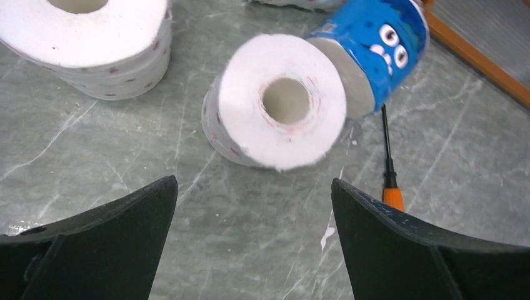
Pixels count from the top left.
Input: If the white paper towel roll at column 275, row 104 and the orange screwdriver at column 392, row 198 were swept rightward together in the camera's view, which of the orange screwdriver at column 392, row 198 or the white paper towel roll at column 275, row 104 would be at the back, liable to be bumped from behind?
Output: The white paper towel roll.
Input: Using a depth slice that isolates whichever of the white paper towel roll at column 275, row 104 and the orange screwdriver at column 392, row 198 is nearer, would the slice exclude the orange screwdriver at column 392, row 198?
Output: Yes.
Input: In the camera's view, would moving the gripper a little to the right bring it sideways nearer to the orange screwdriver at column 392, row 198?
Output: Yes.
